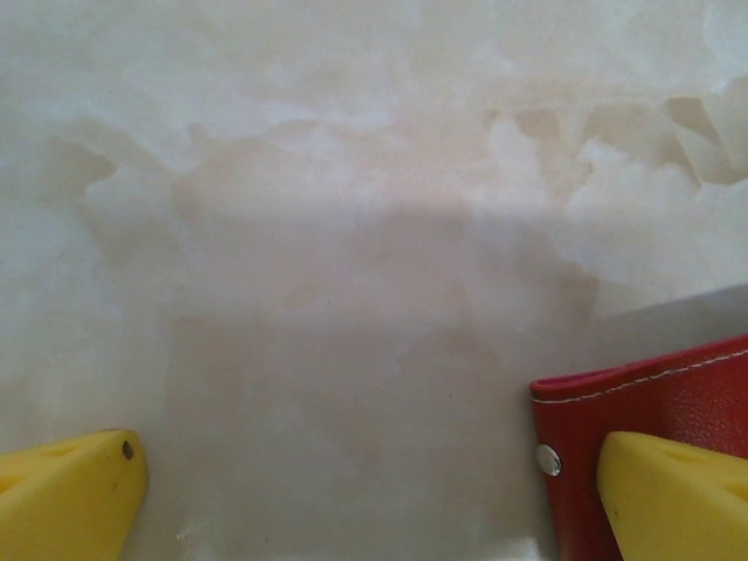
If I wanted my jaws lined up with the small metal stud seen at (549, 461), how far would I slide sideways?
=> Right by 1.5 inches
